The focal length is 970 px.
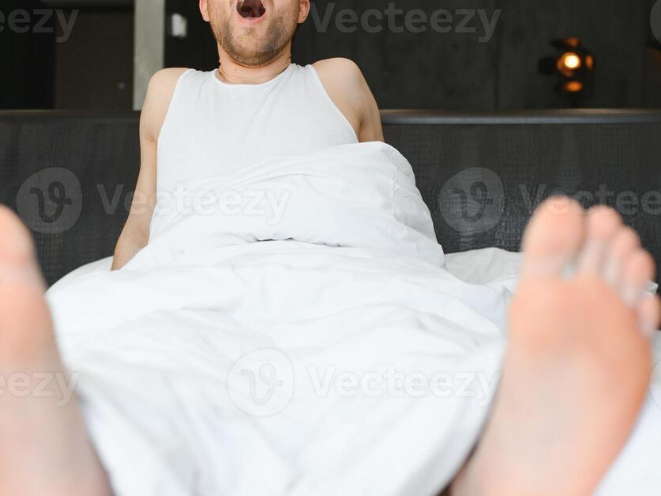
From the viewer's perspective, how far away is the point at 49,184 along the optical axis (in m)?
2.22

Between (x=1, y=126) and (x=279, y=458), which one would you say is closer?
(x=279, y=458)

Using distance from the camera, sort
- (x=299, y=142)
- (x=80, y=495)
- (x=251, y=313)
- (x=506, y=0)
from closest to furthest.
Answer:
1. (x=80, y=495)
2. (x=251, y=313)
3. (x=299, y=142)
4. (x=506, y=0)

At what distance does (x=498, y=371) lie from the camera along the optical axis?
75cm

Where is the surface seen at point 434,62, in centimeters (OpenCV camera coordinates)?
(55, -97, 510)

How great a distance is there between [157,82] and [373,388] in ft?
3.83

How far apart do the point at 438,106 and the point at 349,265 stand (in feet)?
13.4

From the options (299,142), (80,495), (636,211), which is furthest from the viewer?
(636,211)

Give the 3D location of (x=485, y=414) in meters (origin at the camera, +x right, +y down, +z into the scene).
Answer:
(0.12, 0.13, 0.74)

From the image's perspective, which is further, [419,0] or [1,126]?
[419,0]

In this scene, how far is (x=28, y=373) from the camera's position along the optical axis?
0.67 metres

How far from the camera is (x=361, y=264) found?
111 cm

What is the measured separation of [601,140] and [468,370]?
1.54 m

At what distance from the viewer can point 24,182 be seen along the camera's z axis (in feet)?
7.32

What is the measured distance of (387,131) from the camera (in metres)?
2.19

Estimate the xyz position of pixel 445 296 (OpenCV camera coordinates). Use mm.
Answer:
(120, 50, 1023)

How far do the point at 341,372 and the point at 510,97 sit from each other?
14.3 ft

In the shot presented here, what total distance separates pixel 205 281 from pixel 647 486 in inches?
21.6

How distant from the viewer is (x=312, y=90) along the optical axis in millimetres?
1744

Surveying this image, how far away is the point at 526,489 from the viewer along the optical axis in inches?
27.9

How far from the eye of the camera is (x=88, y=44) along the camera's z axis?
6828 mm

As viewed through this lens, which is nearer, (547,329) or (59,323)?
(547,329)

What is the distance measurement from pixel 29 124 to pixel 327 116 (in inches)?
35.4
